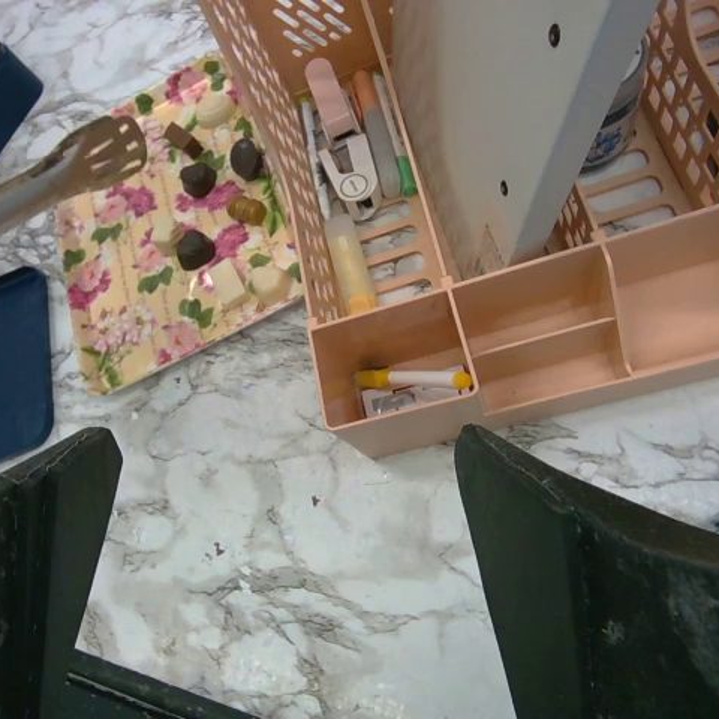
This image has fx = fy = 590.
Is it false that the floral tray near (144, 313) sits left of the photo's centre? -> No.
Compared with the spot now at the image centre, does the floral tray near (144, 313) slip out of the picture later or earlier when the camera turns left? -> Later.
